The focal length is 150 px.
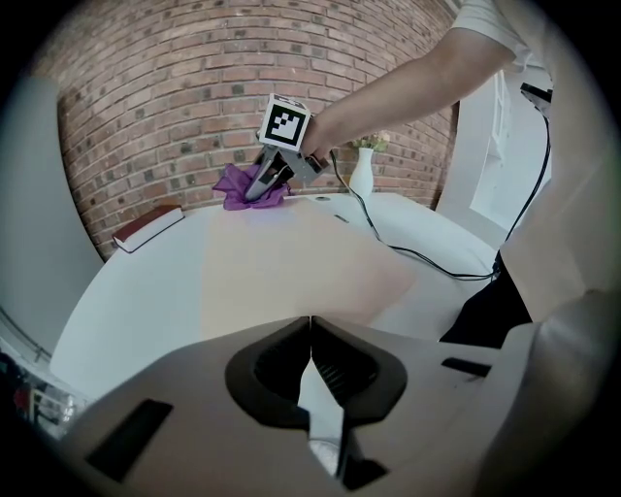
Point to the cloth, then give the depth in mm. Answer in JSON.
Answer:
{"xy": [243, 185], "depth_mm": 265}

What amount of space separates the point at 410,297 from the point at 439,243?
26.6cm

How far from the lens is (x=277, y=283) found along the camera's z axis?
0.153 m

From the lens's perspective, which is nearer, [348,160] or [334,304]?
[334,304]

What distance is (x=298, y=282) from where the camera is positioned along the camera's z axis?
15.4cm

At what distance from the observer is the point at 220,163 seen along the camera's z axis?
1.482ft

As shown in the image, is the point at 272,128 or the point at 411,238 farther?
the point at 411,238

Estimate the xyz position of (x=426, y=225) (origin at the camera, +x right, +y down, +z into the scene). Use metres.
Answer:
(0.399, -0.074, 0.433)

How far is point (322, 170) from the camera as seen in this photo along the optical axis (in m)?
0.280

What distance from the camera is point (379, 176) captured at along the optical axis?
71.6 cm

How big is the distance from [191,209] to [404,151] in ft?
3.632

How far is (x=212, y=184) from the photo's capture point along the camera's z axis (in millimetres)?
481

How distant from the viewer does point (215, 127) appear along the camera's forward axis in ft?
1.231

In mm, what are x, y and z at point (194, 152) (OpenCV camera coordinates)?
(-420, -339, 393)

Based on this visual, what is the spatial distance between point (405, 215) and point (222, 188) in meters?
0.571

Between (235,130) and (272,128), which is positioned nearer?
(272,128)

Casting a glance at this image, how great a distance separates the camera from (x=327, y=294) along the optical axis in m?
0.145

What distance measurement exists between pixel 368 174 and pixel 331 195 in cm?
18.8
